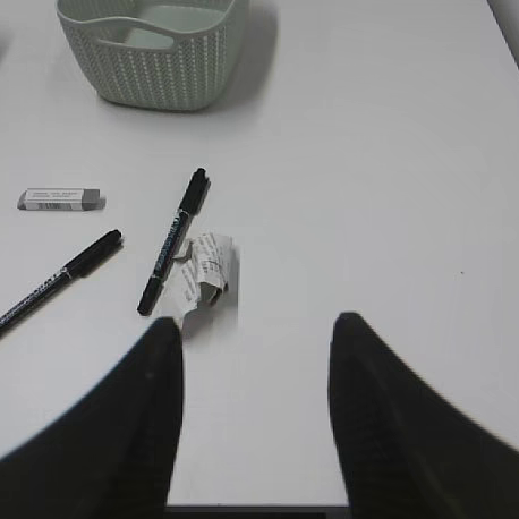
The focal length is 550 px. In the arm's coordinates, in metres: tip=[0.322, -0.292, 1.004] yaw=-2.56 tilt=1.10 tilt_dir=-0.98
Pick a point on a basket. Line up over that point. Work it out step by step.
Basket: pixel (158, 50)
Where the gripper would land: below the picture
Gap right in the picture: about -0.078 m
Gap up in the picture: about 0.345 m
Picture right, in the arm's axes = (cos(yaw), sin(yaw)) = (cos(-2.56), sin(-2.56)) = (-0.836, -0.549)
Picture up, in the arm's axes = (-sin(yaw), cos(yaw)) = (0.549, -0.836)
Move = gap right * picture right + gap up * picture up = -0.078 * (-0.836, -0.549) + 0.345 * (0.549, -0.836) = (0.255, -0.246) m
Target = tip + move = (0.322, -0.292) + (0.255, -0.246) = (0.577, -0.538) m
Distance to move = sqrt(0.255^2 + (-0.246)^2) = 0.354 m
Already lined up (within 0.02 m)? 0.354 >= 0.02, so no
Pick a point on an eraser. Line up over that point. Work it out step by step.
Eraser: pixel (34, 200)
Where the gripper would land: below the picture
Gap right in the picture: about -0.173 m
Gap up in the picture: about 0.244 m
Picture right, in the arm's axes = (cos(yaw), sin(yaw)) = (cos(-2.56), sin(-2.56)) = (-0.836, -0.549)
Picture up, in the arm's axes = (-sin(yaw), cos(yaw)) = (0.549, -0.836)
Move = gap right * picture right + gap up * picture up = -0.173 * (-0.836, -0.549) + 0.244 * (0.549, -0.836) = (0.279, -0.109) m
Target = tip + move = (0.322, -0.292) + (0.279, -0.109) = (0.601, -0.401) m
Distance to move = sqrt(0.279^2 + (-0.109)^2) = 0.300 m
Already lined up (within 0.02 m)? 0.300 >= 0.02, so no
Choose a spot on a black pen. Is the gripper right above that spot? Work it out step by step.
Black pen: pixel (93, 256)
Where the gripper would land: below the picture
Gap right in the picture: about -0.119 m
Gap up in the picture: about 0.190 m
Picture right, in the arm's axes = (cos(yaw), sin(yaw)) = (cos(-2.56), sin(-2.56)) = (-0.836, -0.549)
Picture up, in the arm's axes = (-sin(yaw), cos(yaw)) = (0.549, -0.836)
Move = gap right * picture right + gap up * picture up = -0.119 * (-0.836, -0.549) + 0.190 * (0.549, -0.836) = (0.204, -0.094) m
Target = tip + move = (0.322, -0.292) + (0.204, -0.094) = (0.526, -0.386) m
Distance to move = sqrt(0.204^2 + (-0.094)^2) = 0.225 m
Lined up (within 0.02 m)? 0.225 >= 0.02, so no
